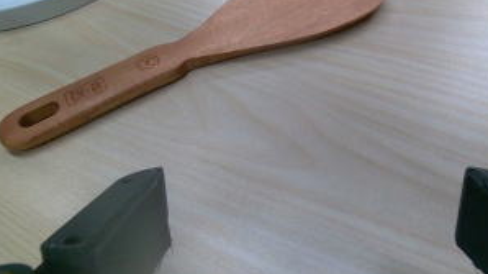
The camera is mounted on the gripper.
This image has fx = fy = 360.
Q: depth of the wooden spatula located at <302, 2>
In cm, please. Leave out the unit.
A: 20.4
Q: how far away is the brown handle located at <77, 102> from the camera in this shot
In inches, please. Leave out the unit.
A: 6.7
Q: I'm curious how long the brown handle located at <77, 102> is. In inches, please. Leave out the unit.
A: 3.7
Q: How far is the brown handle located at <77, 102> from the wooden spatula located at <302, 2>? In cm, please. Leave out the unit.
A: 13.2
